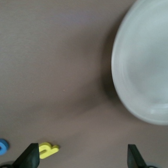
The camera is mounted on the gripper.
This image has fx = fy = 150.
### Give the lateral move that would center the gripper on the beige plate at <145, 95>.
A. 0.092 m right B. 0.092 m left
A

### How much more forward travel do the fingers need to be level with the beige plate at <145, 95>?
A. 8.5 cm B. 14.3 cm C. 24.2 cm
A

